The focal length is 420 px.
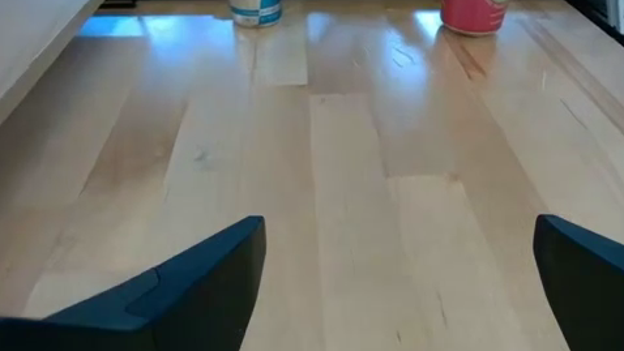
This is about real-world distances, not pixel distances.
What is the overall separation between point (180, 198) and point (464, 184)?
0.574ft

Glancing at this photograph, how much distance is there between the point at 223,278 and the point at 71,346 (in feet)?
0.121

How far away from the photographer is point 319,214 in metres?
0.249

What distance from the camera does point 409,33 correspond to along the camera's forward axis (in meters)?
0.419

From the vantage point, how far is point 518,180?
0.867 feet

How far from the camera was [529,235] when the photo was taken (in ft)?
0.763

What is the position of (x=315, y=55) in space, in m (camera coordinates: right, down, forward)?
(0.004, -0.111, 0.387)

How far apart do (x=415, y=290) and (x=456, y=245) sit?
0.125 ft

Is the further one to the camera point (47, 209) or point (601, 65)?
point (601, 65)

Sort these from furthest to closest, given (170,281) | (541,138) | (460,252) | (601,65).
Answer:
(601,65) → (541,138) → (460,252) → (170,281)

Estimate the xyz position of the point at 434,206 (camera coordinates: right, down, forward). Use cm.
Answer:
(7.4, 1.9, 25.0)

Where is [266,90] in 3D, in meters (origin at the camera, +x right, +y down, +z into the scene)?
(-0.035, -0.069, 0.344)

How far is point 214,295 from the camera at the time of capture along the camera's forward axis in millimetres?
81

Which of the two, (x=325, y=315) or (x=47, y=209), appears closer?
(x=325, y=315)

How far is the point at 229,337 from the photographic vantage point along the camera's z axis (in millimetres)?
88

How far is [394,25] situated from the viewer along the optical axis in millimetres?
432

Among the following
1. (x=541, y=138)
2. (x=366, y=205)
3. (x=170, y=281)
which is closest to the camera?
(x=170, y=281)

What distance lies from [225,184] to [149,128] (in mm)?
85

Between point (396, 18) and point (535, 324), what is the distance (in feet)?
1.143

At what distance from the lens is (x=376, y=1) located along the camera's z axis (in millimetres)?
479

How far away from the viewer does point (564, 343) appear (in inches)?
7.36

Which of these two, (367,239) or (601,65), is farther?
(601,65)

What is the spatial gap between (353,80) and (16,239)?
251 millimetres
